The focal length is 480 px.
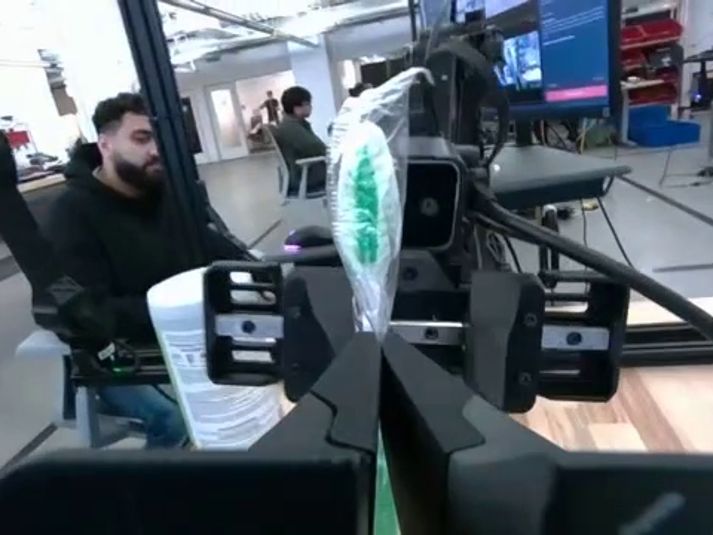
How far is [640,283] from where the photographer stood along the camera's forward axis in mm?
200

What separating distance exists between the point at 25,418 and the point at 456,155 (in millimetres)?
2651

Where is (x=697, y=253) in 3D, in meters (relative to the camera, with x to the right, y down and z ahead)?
(2.004, -0.083, 2.924)

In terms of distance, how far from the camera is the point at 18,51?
406.1 cm

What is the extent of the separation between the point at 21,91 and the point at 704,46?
6485mm

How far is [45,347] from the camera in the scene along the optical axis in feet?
3.176

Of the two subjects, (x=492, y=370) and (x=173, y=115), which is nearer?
(x=492, y=370)

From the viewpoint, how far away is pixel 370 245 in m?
0.102

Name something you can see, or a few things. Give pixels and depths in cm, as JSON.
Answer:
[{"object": "plastic-wrapped green-and-white toothbrush", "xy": [369, 195], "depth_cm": 10.3}]

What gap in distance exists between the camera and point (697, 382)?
0.564 metres

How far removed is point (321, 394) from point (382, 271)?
3.7 centimetres

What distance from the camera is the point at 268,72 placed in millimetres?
4468

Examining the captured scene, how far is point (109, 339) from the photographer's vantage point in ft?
2.452

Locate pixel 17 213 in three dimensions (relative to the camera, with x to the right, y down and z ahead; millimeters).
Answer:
(-503, -80, 684)

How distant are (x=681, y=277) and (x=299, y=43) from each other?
357.9 centimetres

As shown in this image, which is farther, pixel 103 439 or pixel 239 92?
pixel 239 92

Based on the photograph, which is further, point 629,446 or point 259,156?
point 259,156

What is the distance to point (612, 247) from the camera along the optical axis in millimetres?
3139
